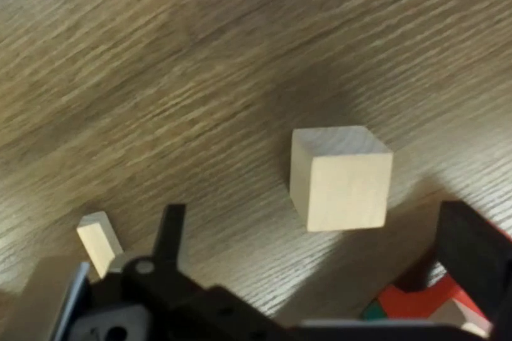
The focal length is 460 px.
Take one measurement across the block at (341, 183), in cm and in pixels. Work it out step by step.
Actual size ~ 4.1 cm
Endpoints: (341, 126), (341, 230)
Size in the image = 230 - 126 = 104 px
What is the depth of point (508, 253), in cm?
12.7
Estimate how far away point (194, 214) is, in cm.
19.7
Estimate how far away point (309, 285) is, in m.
0.217
